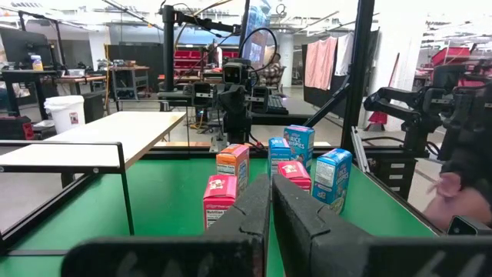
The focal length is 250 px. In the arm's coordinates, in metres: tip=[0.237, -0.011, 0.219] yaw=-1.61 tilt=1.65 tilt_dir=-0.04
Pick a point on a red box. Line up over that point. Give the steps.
Red box: pixel (290, 168)
Where the gripper would land: below the image
Error right in the image ≈ 0.060 m
Error up in the image ≈ 0.272 m
Image right, in the arm's axes = (cos(yaw), sin(yaw)) = (cos(-1.61), sin(-1.61)) = (-0.039, -0.999)
Image up, in the arm's axes = (-sin(yaw), cos(yaw)) = (0.999, -0.039)
Move = error right × image right + error up × image up = 0.060 × (-0.039, -0.999) + 0.272 × (0.999, -0.039) = (0.269, -0.071) m
New position = tip + move = (0.237, -0.011) + (0.269, -0.071) = (0.506, -0.082) m
Length of the move = √(0.269² + (-0.071)²) = 0.278 m
Already lined up (within 0.02 m)? 0.278 ≥ 0.02, so no
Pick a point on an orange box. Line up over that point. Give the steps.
Orange box: pixel (233, 158)
Where the gripper would land: below the image
Error right in the image ≈ -0.031 m
Error up in the image ≈ 0.255 m
Image right, in the arm's axes = (cos(yaw), sin(yaw)) = (cos(-1.61), sin(-1.61)) = (-0.039, -0.999)
Image up, in the arm's axes = (-sin(yaw), cos(yaw)) = (0.999, -0.039)
Move = error right × image right + error up × image up = -0.031 × (-0.039, -0.999) + 0.255 × (0.999, -0.039) = (0.256, 0.021) m
New position = tip + move = (0.237, -0.011) + (0.256, 0.021) = (0.493, 0.010) m
Length of the move = √(0.256² + 0.021²) = 0.257 m
Already lined up (within 0.02 m)? 0.257 ≥ 0.02, so no
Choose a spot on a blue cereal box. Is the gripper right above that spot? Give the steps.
Blue cereal box: pixel (334, 164)
Where the gripper would land: below the image
Error right in the image ≈ 0.142 m
Error up in the image ≈ 0.308 m
Image right, in the arm's axes = (cos(yaw), sin(yaw)) = (cos(-1.61), sin(-1.61)) = (-0.039, -0.999)
Image up, in the arm's axes = (-sin(yaw), cos(yaw)) = (0.999, -0.039)
Move = error right × image right + error up × image up = 0.142 × (-0.039, -0.999) + 0.308 × (0.999, -0.039) = (0.302, -0.154) m
New position = tip + move = (0.237, -0.011) + (0.302, -0.154) = (0.539, -0.165) m
Length of the move = √(0.302² + (-0.154)²) = 0.339 m
Lined up (within 0.02 m)? 0.339 ≥ 0.02, so no
